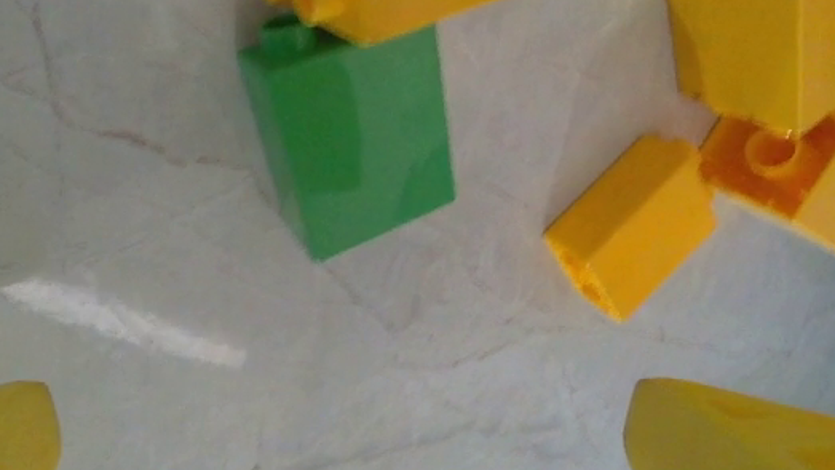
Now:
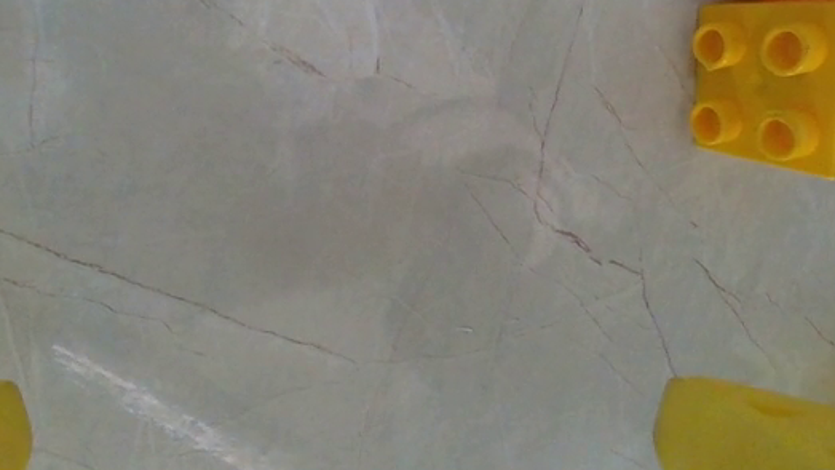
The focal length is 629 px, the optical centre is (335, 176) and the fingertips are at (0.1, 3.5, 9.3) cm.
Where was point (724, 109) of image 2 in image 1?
out of view
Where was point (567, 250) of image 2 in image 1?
[127, 155]
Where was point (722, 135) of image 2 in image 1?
out of view
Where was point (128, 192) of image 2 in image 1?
out of view
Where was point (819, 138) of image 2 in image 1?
out of view
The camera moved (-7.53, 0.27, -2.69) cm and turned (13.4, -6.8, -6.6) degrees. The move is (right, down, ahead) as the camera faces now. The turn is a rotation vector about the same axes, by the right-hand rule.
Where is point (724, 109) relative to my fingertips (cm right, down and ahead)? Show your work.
Match in image 1: out of view, so can't triangulate
Estimated depth ≈ 12.7 cm
Right of the camera = (x - centre x) × depth / focal length = (724 - 335) × 12.7 / 629 = 7.9 cm
Down from the camera = (y - centre y) × depth / focal length = (109 - 176) × 12.7 / 629 = -1.4 cm
Offset = (right, down, depth) - fingertips = (7.9, -1.4, 12.7) - (0.1, 3.5, 9.3) = (7.8, -4.9, 3.4) cm
Is that point where the fingertips would close? no
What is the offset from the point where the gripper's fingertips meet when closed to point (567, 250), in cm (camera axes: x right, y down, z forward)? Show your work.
Match in image 1: (127, 155)
Lens distortion: small
With the camera's turn undone = (127, 155) rotated by (-13.4, 6.8, 6.6) degrees = (200, 283)
Disparity in x = 200 - 567 = -367 px
Pixels from centre = 200 - 335 = -135 px
Depth = (focal length × move right - pixels from centre × move ahead) / disparity = (629 × (-7.53) - (-135) × (-2.69)) / (-367) = (-4736.37 - 363.15) / (-367) = -5099.52 / (-367) = 13.9 cm
Right of the camera = (x - centre x) × depth / focal length = (567 - 335) × 13.9 / 629 = 5.1 cm
Down from the camera = (y - centre y) × depth / focal length = (250 - 176) × 13.9 / 629 = 1.6 cm
Offset = (right, down, depth) - fingertips = (5.1, 1.6, 13.9) - (0.1, 3.5, 9.3) = (5.0, -1.9, 4.6) cm
Is that point where the fingertips would close? no
